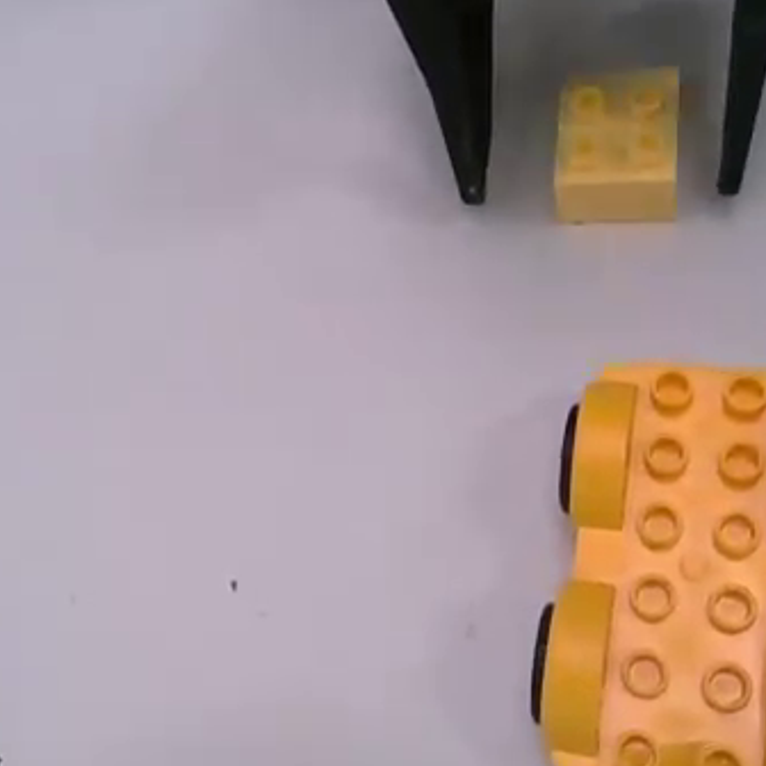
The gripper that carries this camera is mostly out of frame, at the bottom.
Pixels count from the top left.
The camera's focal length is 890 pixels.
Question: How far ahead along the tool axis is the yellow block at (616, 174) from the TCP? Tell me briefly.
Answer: 167mm in the pointing direction.

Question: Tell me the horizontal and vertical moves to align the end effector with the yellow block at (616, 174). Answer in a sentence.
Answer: Adjust 55mm to the right and 28mm up.

